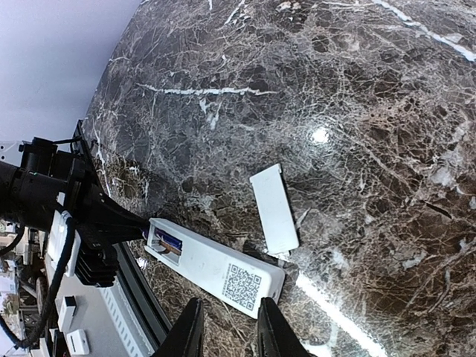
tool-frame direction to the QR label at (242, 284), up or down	down
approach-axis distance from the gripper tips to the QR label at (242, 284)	53 mm
